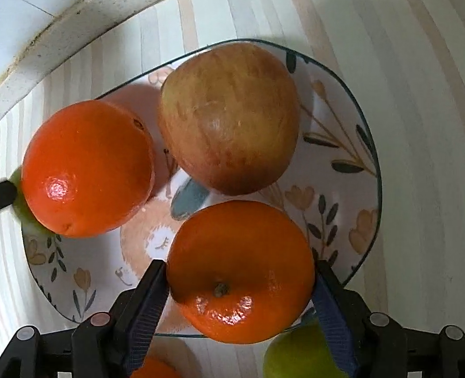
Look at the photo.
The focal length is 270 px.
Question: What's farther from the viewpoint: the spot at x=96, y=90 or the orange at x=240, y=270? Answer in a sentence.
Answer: Of the spot at x=96, y=90 and the orange at x=240, y=270, the one with the larger depth is the spot at x=96, y=90.

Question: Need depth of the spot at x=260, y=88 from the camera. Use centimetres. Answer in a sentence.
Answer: From the viewpoint of this photo, the spot at x=260, y=88 is 9.2 centimetres away.

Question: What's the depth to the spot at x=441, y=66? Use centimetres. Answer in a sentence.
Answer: Seen from the camera, the spot at x=441, y=66 lies at a depth of 11.7 centimetres.

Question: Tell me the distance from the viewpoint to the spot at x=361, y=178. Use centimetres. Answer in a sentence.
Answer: The distance between the lens and the spot at x=361, y=178 is 11.3 centimetres.

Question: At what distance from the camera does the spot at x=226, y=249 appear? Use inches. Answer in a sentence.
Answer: From the viewpoint of this photo, the spot at x=226, y=249 is 3.7 inches away.

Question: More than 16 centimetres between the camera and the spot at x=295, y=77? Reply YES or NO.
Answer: NO

